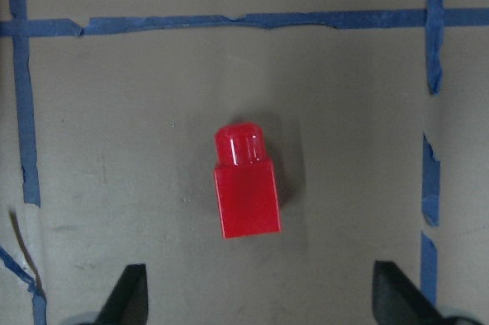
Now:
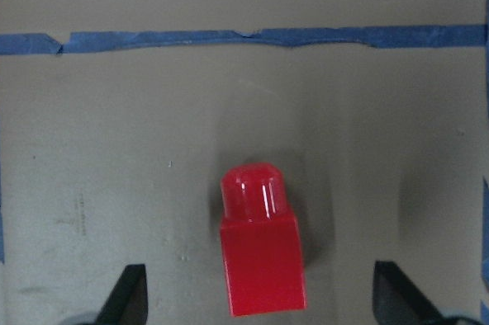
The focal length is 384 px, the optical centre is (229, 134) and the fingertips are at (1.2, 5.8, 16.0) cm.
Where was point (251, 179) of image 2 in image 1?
[238, 135]
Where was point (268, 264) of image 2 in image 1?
[251, 198]
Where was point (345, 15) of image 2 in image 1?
[313, 2]
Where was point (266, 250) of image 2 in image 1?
[249, 187]
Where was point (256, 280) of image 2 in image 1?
[242, 210]
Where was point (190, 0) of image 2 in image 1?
out of view
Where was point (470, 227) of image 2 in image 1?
[412, 173]
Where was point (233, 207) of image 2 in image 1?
[224, 156]
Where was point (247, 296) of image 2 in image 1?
[235, 222]
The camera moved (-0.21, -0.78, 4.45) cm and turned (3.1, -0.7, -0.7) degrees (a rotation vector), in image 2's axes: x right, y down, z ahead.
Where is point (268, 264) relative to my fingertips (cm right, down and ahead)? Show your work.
In image 1: (251, 198)
Lens distortion: small
Without the rotation = (251, 198) rotated by (-3.1, 0.7, 0.7) degrees = (255, 220)
Parallax in y = 220 − 264 = -44 px
Pixels from centre = 220 − 134 = 86 px
Depth = (focal length × move down − pixels from centre × move ahead) / parallax = (384 × (-0.78) − 86 × 4.45) / (-44) = (-299.52 − 382.7) / (-44) = -682.22 / (-44) = 15.5 cm
Right of the camera = (x − centre x) × depth / focal length = (268 − 229) × 15.5 / 384 = 1.6 cm
Down from the camera = (y − centre y) × depth / focal length = (264 − 134) × 15.5 / 384 = 5.2 cm
From the fingertips = (right, down, depth) − fingertips = (1.6, 5.2, 15.5) − (1.2, 5.8, 16.0) = (0.4, -0.6, -0.5) cm
Between the fingers? yes
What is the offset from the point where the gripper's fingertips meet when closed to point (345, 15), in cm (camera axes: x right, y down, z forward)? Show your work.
In image 1: (313, 2)
Lens distortion: small
Without the rotation = (313, 2) rotated by (-3.1, 0.7, 0.7) degrees = (318, 26)
Parallax in x = 318 − 345 = -27 px
Pixels from centre = 318 − 229 = 89 px
Depth = (focal length × move right − pixels from centre × move ahead) / parallax = (384 × (-0.21) − 89 × 4.45) / (-27) = (-80.64 − 396.05) / (-27) = -476.69 / (-27) = 17.7 cm
Right of the camera = (x − centre x) × depth / focal length = (345 − 229) × 17.7 / 384 = 5.3 cm
Down from the camera = (y − centre y) × depth / focal length = (15 − 134) × 17.7 / 384 = -5.5 cm
From the fingertips = (right, down, depth) − fingertips = (5.3, -5.5, 17.7) − (1.2, 5.8, 16.0) = (4.1, -11.3, 1.7) cm
Between the fingers? no
